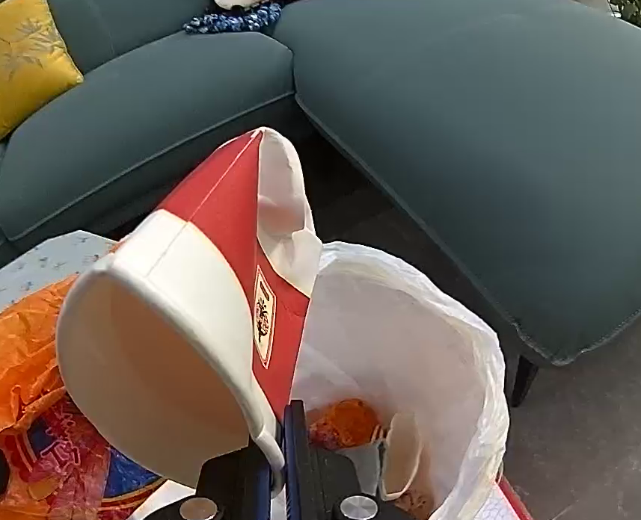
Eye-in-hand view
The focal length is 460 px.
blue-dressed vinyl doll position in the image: Not in the image.
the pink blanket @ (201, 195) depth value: Pink blanket not visible.
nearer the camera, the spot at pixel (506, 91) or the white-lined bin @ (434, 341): The white-lined bin @ (434, 341).
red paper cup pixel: (195, 341)
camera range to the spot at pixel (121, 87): 0.905m.
